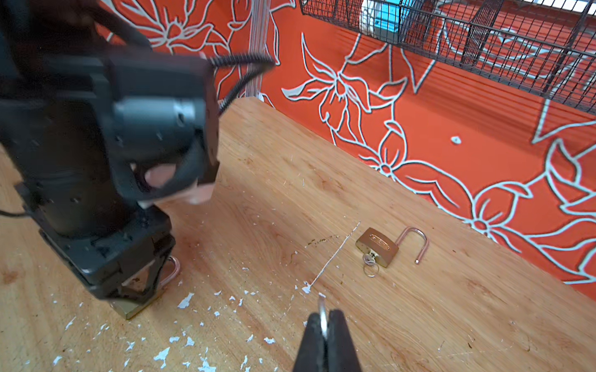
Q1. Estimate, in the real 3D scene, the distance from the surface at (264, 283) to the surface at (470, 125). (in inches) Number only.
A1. 18.5

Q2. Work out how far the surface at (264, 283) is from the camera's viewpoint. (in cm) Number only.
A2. 36.9

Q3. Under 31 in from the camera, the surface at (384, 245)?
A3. yes

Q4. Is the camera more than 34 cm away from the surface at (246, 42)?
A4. yes

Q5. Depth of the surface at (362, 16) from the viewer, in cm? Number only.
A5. 45.8

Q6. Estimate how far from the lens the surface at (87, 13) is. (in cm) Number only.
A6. 17.3

